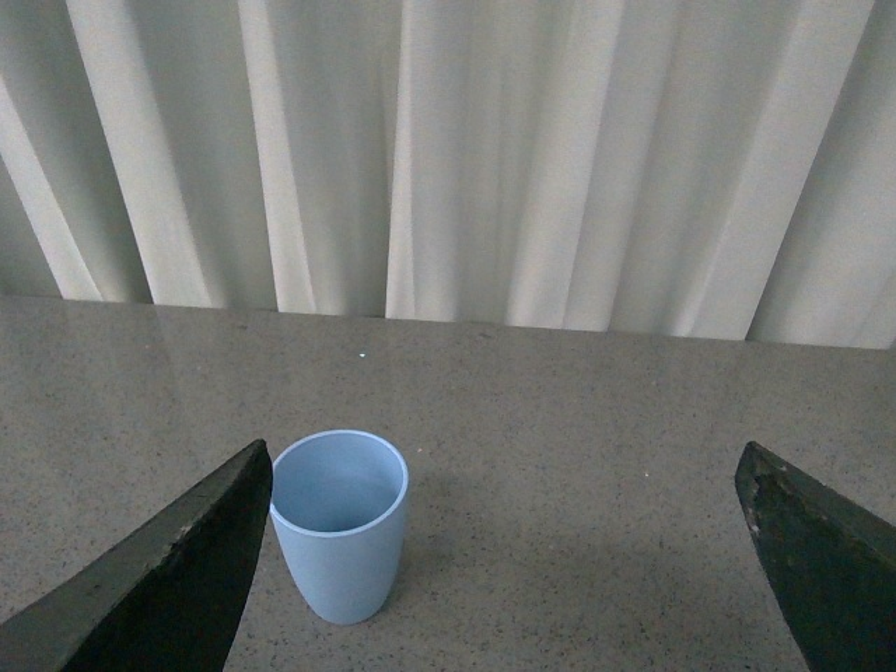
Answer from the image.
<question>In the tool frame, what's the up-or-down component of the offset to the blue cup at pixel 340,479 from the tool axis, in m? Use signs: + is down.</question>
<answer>0.185</answer>
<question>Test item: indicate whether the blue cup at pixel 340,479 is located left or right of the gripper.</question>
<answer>left</answer>
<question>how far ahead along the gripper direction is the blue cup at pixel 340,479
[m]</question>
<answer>0.190</answer>
